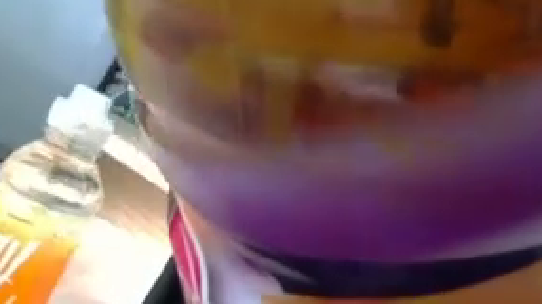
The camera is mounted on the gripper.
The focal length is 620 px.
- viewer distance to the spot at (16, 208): 411 millimetres
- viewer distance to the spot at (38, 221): 413 millimetres
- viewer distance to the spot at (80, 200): 426 millimetres
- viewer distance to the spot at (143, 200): 751 millimetres
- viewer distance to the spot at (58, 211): 417 millimetres
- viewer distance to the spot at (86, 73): 706 millimetres
